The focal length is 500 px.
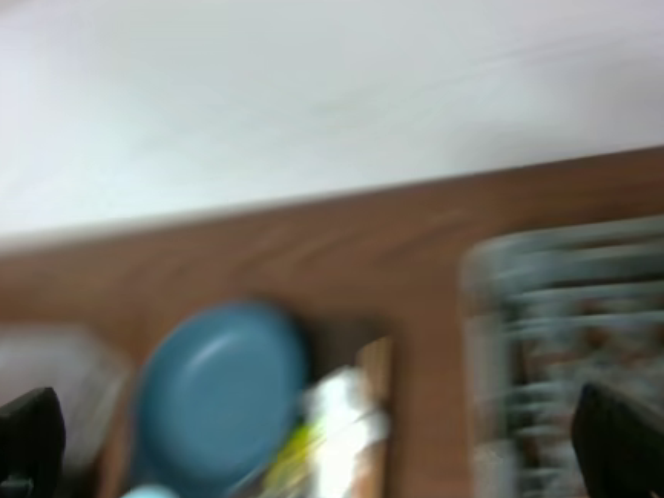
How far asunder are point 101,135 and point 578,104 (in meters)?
0.537

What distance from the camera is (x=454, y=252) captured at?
1.768ft

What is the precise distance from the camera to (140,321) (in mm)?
676

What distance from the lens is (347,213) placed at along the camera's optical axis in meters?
0.628

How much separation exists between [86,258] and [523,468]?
2.302 ft

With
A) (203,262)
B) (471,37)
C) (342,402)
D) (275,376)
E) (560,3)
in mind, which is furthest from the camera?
(203,262)

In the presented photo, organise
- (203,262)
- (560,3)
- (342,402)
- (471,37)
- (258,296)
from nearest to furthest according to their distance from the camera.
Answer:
(560,3), (471,37), (342,402), (258,296), (203,262)

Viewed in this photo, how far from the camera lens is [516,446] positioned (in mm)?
408

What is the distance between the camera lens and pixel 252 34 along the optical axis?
0.458 metres

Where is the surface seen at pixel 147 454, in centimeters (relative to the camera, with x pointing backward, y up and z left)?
(-52.7, -22.0, 19.7)

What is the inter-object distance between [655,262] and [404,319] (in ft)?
0.754

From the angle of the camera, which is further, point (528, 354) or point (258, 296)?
point (258, 296)

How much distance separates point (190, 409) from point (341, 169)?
0.330m

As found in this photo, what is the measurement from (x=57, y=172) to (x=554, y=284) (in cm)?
64.7

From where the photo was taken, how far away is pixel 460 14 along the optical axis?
0.416m

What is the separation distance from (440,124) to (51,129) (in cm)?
47.2

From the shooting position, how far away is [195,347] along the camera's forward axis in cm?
57.8

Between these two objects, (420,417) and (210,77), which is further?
(210,77)

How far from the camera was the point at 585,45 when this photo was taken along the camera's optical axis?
1.393ft

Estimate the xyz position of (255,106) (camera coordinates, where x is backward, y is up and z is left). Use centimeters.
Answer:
(-53.3, 15.4, 8.3)

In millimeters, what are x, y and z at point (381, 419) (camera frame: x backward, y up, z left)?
(-471, -161, -46)

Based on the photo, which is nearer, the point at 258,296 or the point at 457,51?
the point at 457,51

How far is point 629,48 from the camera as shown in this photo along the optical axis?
0.421m
